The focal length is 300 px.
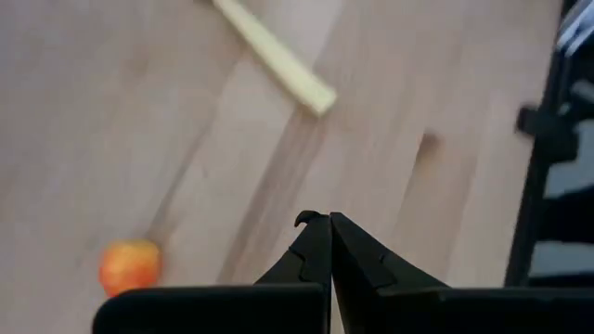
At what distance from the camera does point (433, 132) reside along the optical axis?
22.8 cm

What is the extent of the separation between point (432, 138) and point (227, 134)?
5.91 inches

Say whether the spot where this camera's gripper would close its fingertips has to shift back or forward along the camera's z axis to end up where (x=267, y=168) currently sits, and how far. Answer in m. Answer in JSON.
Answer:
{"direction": "forward", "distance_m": 0.087}

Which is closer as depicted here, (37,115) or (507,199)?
(37,115)

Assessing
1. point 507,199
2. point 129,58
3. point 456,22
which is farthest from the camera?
point 456,22

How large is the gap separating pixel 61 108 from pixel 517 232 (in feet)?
1.06

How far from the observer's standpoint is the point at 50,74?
0.596 ft

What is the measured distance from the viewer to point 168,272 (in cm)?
17.2

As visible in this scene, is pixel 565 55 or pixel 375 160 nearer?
pixel 375 160

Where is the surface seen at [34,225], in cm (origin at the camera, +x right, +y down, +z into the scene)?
(-14.6, 3.1, 16.4)

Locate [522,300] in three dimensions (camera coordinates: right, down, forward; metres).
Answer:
(0.026, 0.015, 0.035)

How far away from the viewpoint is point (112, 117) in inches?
7.24

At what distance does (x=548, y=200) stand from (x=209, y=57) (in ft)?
0.93

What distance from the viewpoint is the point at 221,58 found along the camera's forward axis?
0.21 metres

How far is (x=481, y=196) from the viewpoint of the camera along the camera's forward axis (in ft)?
0.74

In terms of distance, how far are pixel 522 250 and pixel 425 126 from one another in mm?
118

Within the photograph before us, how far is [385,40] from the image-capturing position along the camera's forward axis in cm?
23.7

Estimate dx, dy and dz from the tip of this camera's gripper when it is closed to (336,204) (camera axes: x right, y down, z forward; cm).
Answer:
(1.5, 0.4, 9.1)

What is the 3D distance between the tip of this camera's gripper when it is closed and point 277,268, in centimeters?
4.6

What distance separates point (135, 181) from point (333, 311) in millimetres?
144

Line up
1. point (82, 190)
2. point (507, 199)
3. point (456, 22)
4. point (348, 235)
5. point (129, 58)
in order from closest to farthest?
point (348, 235), point (82, 190), point (129, 58), point (507, 199), point (456, 22)

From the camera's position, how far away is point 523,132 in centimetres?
24.6

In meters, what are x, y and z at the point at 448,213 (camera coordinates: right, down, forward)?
(0.108, 0.032, 0.216)

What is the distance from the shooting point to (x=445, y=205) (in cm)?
21.7

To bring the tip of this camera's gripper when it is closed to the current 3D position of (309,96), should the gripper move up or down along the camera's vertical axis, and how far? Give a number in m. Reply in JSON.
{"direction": "up", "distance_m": 0.068}

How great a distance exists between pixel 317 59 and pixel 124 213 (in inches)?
6.45

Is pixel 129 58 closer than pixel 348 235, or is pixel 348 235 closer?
pixel 348 235
